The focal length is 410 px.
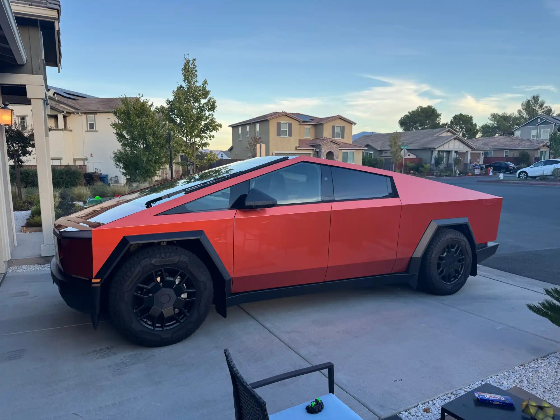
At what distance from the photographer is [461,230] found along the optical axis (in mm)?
5055

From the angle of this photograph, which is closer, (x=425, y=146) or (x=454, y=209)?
(x=454, y=209)

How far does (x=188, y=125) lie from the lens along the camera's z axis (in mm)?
19328

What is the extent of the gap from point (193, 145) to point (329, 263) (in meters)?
16.8

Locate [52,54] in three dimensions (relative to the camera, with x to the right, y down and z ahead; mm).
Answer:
(-4854, -3317, 8758)

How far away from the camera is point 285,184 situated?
4.10m

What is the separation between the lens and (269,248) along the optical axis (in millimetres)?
3875

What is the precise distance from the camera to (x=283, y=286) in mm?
4094

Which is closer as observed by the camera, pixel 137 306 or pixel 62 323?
pixel 137 306

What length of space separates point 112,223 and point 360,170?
257 centimetres

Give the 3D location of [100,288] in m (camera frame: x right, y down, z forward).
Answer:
(-1.47, 0.64, 3.35)

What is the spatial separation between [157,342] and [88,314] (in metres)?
0.86

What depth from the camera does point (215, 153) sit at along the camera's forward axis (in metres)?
23.0

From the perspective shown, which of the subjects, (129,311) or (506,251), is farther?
(506,251)

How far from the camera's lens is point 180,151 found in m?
19.5

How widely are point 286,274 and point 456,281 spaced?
2.30m

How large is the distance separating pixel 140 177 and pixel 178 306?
16.9 meters

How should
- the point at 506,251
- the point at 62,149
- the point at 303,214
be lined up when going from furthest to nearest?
the point at 62,149, the point at 506,251, the point at 303,214

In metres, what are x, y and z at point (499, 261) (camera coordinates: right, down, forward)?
(3.69, 0.87, 6.88)

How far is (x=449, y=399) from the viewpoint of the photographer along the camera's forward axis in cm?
287

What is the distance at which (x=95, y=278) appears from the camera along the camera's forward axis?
3.29 meters

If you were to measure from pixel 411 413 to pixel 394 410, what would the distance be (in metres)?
0.11

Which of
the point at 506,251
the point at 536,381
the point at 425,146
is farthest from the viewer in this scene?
the point at 425,146
